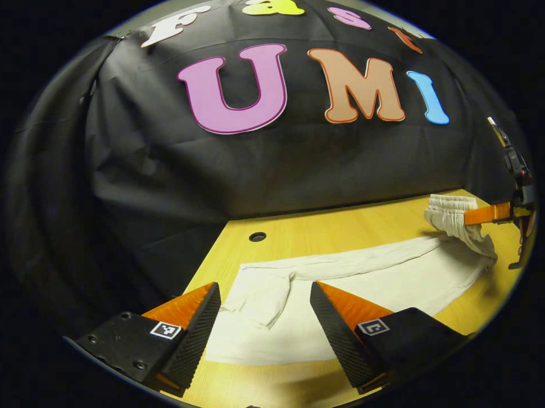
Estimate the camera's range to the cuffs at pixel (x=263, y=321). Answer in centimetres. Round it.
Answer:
24
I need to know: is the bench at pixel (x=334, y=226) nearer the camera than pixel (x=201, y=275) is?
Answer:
no
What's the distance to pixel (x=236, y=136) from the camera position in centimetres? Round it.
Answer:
46
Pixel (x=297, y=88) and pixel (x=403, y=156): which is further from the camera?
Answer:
pixel (x=403, y=156)
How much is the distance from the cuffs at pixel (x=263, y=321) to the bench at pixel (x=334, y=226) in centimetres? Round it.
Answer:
35
